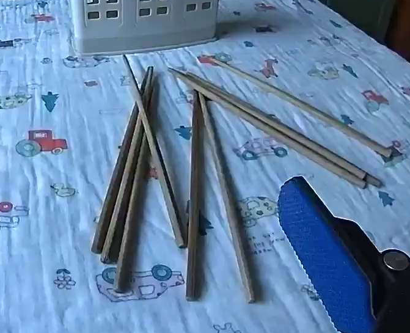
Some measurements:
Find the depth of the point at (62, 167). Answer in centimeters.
Its depth is about 29.8 cm.
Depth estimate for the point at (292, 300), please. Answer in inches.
Estimated at 9.6 in.
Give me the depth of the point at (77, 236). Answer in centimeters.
The point at (77, 236) sits about 25.7 cm away.
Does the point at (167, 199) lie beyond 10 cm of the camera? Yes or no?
Yes.
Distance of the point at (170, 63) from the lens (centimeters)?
Around 43.6 cm.
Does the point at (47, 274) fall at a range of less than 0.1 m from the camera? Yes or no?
No.
